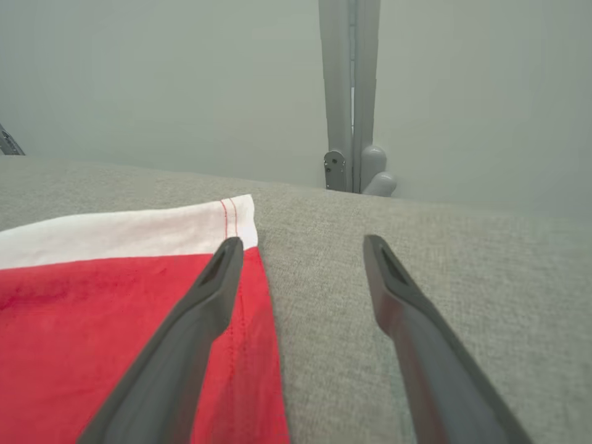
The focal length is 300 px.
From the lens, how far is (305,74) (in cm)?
40.3

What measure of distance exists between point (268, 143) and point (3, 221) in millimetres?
350

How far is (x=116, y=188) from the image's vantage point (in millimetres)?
248

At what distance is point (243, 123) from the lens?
487mm

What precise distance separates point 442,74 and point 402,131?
0.082 metres

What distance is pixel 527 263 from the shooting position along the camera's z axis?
0.413ft

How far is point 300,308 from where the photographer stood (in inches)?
4.73

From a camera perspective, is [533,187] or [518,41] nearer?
[518,41]

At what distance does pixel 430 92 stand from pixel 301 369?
0.374 meters

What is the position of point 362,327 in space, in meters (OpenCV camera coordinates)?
(0.024, 0.038, 0.111)

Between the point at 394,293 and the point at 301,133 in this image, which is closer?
the point at 394,293

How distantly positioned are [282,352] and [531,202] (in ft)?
1.455

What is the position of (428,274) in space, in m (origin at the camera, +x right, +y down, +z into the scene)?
(0.055, 0.022, 0.127)

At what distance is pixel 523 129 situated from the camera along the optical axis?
35.4 centimetres

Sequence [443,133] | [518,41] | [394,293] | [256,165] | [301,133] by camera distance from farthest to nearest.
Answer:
[256,165] → [301,133] → [443,133] → [518,41] → [394,293]

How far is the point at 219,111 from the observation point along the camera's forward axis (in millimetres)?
486

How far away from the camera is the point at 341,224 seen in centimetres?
16.2

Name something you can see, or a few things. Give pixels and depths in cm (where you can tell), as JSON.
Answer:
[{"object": "metal rail", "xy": [345, 92], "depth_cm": 40.3}, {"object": "garment", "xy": [52, 333]}]
